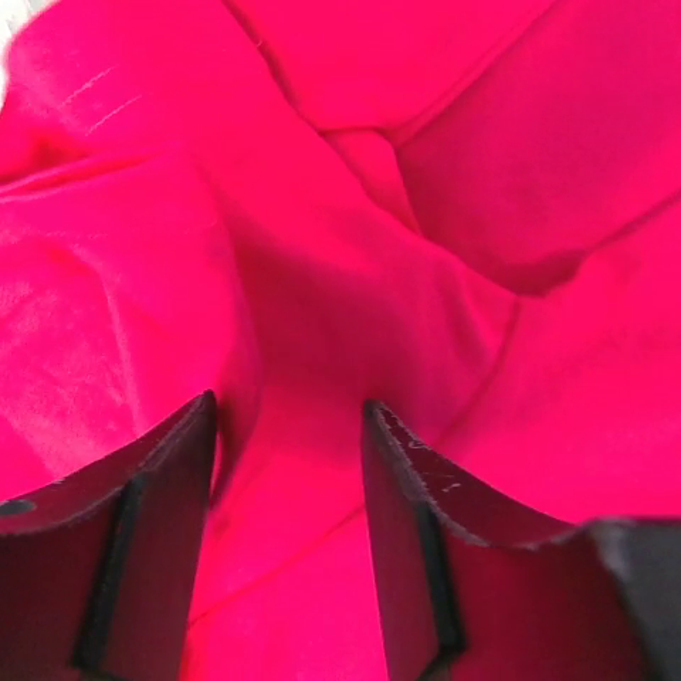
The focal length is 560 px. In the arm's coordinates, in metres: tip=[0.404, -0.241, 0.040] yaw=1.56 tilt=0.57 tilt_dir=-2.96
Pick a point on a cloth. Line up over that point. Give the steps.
Cloth: pixel (114, 284)
Going straight down, the gripper lands at: (293, 395)
Gap right in the image: about -0.048 m
Gap up in the image: about 0.031 m
Image right, in the arm's axes = (cos(yaw), sin(yaw)) = (cos(1.56), sin(1.56)) = (0.011, 1.000)
Image up, in the arm's axes = (-sin(yaw), cos(yaw)) = (-1.000, 0.011)
Move = gap right * image right + gap up * image up = -0.048 * (0.011, 1.000) + 0.031 * (-1.000, 0.011) = (-0.032, -0.048) m
Goal = tip + move = (0.404, -0.241) + (-0.032, -0.048) = (0.372, -0.289) m
Length of the move = sqrt((-0.032)^2 + (-0.048)^2) = 0.058 m
Lined up already (within 0.02 m)? 0.058 >= 0.02, so no
